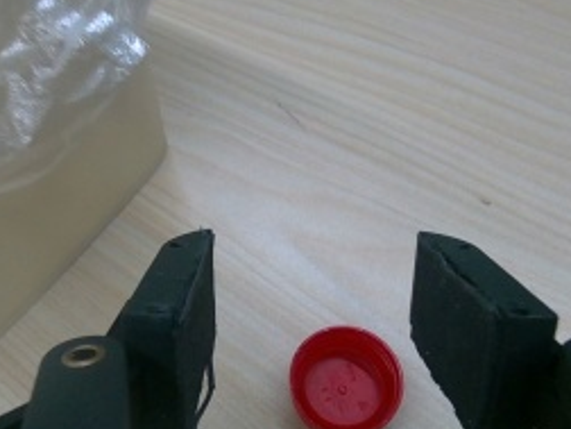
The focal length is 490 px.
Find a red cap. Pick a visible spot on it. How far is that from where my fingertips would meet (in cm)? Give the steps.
Where the fingertips would meet: pixel (310, 264), depth ≈ 11.2 cm
Red cap: pixel (347, 382), depth ≈ 15.0 cm
Forward = object depth − fingertip depth = 15.0 − 11.2 = 3.8 cm
Right of the fingertips ≈ 1.5 cm
Down from the fingertips ≈ 3.8 cm
Total distance = √(forward² + right² + down²) = √(3.8² + 1.5² + 3.8²) = 5.6 cm
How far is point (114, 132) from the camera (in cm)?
17.1
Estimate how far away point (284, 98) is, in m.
0.227
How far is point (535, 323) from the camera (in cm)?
6.9
